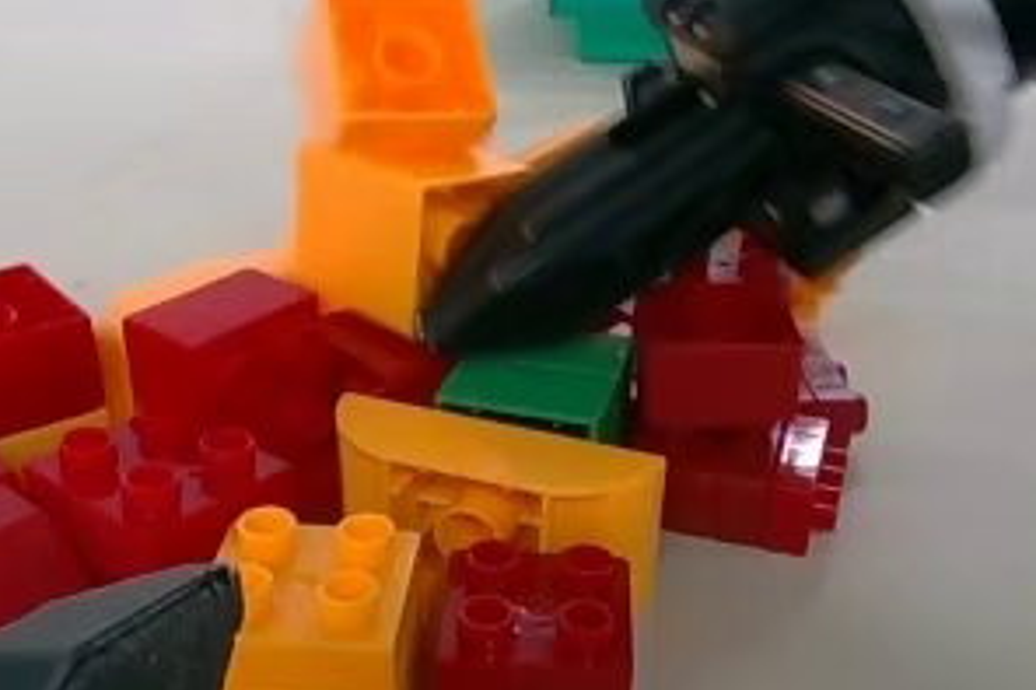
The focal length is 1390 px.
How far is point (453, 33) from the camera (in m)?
0.248
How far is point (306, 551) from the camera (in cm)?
19.3
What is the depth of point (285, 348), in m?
0.227
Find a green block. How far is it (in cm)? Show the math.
Pixel: (544, 383)
Edge pixels: (473, 357), (627, 390)
Apparent size = √((627 - 473)² + (390 - 357)²) = 157 px
Actual size ≈ 2.8 cm
Distance from the camera = focal length × actual size / apparent size = 1390 × 2.8 / 157 = 24.8 cm
